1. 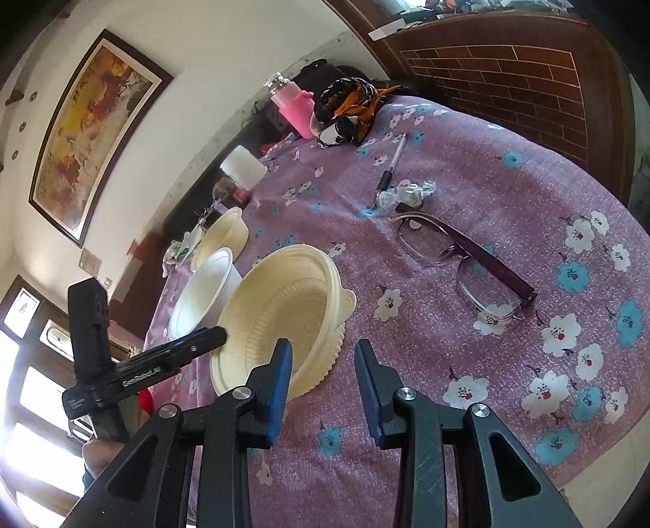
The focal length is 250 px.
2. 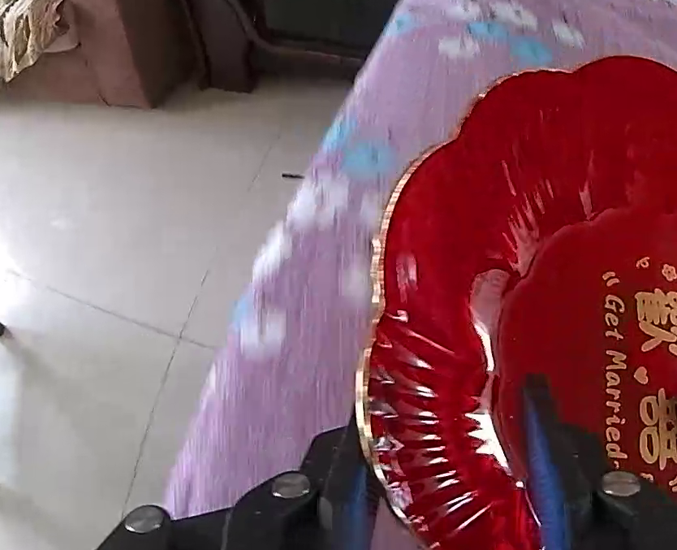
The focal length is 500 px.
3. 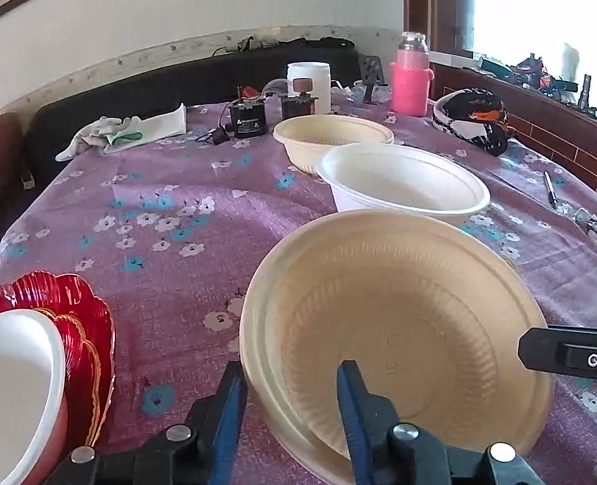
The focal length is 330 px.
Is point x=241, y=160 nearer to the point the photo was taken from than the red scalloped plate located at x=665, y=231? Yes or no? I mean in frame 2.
No
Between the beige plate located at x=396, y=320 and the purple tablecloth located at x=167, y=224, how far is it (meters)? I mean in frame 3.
It comes to 0.241 m.
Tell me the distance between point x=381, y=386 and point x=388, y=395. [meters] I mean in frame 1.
It's about 0.005 m.
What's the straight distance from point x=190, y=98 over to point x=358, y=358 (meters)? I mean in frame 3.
They're about 1.588 m apart.
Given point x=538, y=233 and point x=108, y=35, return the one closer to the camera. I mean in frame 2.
It's point x=538, y=233.
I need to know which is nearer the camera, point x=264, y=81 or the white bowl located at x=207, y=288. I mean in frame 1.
The white bowl located at x=207, y=288 is closer to the camera.
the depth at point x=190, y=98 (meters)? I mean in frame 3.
1.426 m from the camera.
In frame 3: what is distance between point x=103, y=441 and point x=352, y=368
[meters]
Approximately 0.144 m.
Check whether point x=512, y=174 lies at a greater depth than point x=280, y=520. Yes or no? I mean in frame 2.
Yes
